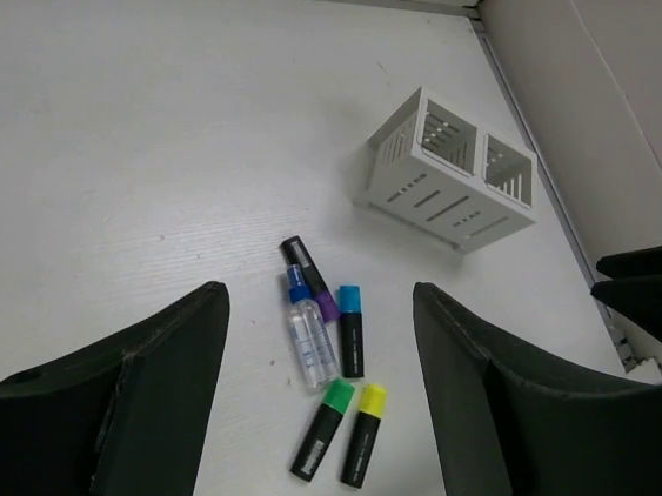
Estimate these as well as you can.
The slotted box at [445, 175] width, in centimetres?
15.0 centimetres.

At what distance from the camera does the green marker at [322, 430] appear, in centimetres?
46.2 centimetres.

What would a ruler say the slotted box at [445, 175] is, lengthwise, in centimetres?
23.2 centimetres.

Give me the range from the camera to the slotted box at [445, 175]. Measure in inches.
19.9 inches.

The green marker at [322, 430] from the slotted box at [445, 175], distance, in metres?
0.298 metres.

